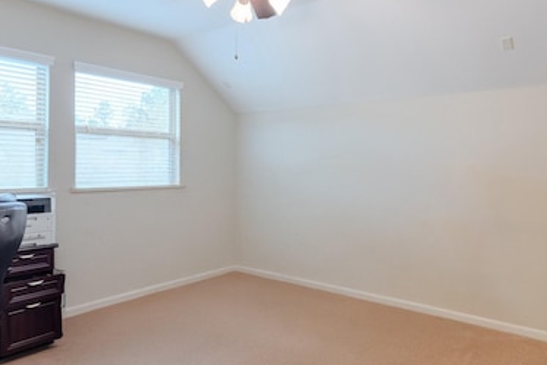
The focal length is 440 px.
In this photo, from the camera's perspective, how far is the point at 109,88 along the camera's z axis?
4.39 meters

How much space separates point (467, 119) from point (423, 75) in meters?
0.55

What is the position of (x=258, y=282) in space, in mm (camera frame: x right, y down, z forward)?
(-168, 1163, 5183)

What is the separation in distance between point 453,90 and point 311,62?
4.46 feet

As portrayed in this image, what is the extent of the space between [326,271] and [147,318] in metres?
1.94

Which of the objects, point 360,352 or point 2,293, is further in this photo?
point 360,352

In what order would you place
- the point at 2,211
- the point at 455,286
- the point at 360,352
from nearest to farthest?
the point at 2,211
the point at 360,352
the point at 455,286

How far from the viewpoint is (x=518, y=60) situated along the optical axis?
3344 millimetres

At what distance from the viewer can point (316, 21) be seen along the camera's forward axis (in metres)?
3.85

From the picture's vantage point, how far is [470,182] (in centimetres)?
384

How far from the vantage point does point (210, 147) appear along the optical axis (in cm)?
537

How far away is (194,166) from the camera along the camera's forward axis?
5.18 m

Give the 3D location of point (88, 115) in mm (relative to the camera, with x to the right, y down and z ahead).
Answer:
(-1763, -648, 4217)

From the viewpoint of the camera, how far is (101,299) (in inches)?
169

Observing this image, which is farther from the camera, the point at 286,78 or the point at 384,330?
the point at 286,78

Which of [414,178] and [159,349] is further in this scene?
[414,178]

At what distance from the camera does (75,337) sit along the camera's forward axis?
140 inches

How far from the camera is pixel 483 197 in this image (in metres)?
3.77

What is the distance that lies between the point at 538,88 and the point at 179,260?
3.90m

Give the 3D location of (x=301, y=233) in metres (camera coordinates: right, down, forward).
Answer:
(0.32, 0.59, 5.07)

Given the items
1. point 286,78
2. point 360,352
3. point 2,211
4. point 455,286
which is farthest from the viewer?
point 286,78

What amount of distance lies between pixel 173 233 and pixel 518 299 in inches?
135

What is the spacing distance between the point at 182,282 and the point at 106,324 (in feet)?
4.14
